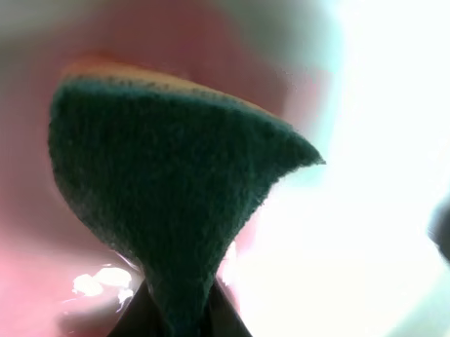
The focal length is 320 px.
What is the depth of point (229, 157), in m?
0.07
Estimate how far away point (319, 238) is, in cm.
10.7
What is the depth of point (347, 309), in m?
0.12
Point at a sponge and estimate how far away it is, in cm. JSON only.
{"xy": [172, 155], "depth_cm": 6.9}
